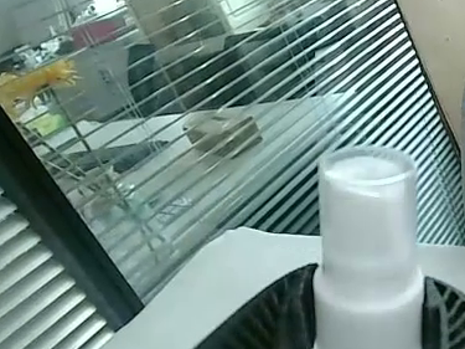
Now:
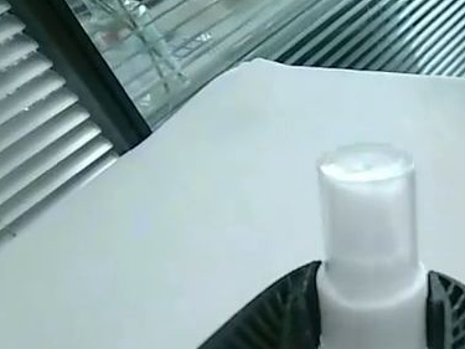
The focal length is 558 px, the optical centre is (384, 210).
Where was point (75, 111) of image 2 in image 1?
[71, 294]
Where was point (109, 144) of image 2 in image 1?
[103, 321]
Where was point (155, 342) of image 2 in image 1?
out of view
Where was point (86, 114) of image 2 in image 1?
[81, 296]
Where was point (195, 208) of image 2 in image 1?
out of view
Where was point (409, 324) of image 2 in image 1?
moved
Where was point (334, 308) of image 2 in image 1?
moved
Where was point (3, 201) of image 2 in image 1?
out of view
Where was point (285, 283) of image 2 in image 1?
on the gripper
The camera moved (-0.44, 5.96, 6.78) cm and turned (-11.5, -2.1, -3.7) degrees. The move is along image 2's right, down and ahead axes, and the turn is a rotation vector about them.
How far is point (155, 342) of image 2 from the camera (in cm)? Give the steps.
Same point in image 1: out of view, so can't triangulate
Depth ~ 47.8 cm
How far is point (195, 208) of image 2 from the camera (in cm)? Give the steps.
Same point in image 1: out of view, so can't triangulate
Depth ~ 62.2 cm
